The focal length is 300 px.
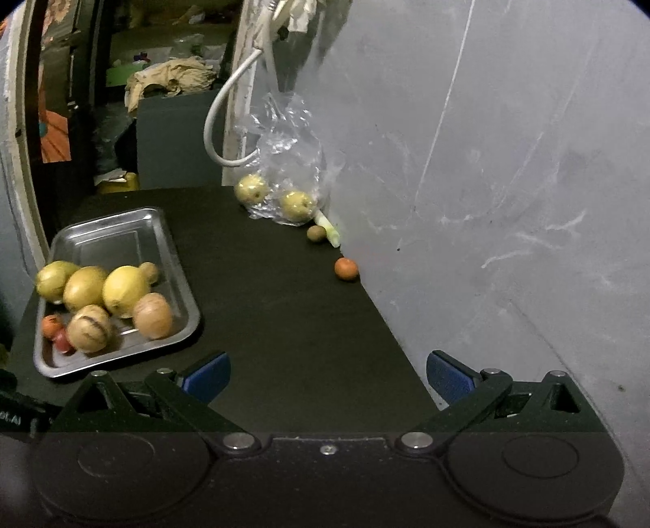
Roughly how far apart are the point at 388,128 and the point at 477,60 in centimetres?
15.2

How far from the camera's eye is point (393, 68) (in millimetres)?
302

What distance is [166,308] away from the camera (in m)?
0.266

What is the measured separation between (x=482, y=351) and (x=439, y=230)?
0.402ft

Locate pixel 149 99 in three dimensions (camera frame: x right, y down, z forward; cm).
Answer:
(-68.2, -68.4, 83.7)

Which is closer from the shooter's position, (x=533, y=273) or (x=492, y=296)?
(x=533, y=273)

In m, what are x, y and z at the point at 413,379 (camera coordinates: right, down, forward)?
(0.091, 0.107, 0.316)

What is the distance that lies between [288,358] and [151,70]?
1.561 m

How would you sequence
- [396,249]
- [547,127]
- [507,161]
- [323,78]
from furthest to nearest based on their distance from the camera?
[323,78]
[396,249]
[507,161]
[547,127]

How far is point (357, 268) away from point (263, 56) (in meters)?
0.611

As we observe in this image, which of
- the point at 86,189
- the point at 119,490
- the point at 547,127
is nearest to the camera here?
the point at 119,490

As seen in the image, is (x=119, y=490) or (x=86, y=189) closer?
(x=119, y=490)

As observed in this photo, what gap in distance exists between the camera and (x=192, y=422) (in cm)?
6.1

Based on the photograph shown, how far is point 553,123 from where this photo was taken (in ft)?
0.491

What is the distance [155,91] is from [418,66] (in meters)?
1.336

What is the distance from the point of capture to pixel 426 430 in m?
0.062

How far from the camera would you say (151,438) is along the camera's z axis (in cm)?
4.9

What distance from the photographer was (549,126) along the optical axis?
0.154 m

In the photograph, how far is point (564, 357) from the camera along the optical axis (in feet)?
0.536

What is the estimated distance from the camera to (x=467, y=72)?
20.8 cm

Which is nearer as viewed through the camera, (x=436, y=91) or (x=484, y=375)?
(x=484, y=375)

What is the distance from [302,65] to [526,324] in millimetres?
676

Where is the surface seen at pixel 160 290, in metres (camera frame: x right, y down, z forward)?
(-0.208, 0.010, 0.330)
